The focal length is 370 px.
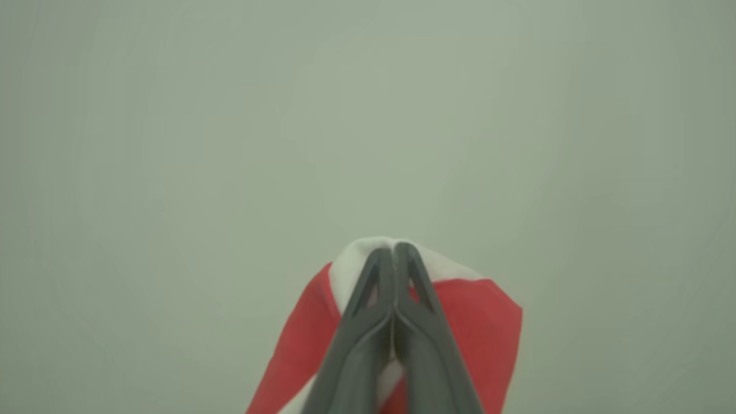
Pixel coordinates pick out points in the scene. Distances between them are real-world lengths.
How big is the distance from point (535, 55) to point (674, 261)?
48.1 centimetres

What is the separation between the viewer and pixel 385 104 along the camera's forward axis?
69.7 cm

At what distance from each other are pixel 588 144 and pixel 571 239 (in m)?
0.19

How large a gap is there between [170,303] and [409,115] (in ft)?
1.76

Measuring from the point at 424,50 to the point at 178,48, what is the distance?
0.42m

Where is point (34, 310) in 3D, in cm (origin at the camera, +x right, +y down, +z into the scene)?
(-52.3, 16.2, 58.6)

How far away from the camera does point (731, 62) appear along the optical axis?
63.4 centimetres

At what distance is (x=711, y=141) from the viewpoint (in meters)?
0.64

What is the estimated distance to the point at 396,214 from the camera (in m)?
0.71

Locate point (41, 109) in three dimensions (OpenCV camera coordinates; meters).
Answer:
(-0.503, -0.150, 0.592)

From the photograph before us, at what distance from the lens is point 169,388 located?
2.083ft

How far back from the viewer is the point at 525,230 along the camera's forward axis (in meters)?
0.73

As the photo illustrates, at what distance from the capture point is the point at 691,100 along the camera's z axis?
0.65m

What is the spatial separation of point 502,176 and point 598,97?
24.0 cm

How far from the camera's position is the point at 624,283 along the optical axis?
673 millimetres

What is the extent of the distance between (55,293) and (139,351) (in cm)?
15.6

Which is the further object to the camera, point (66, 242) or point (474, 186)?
point (474, 186)

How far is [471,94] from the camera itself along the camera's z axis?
28.09 inches

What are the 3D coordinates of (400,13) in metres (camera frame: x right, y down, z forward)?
(0.060, -0.350, 0.681)
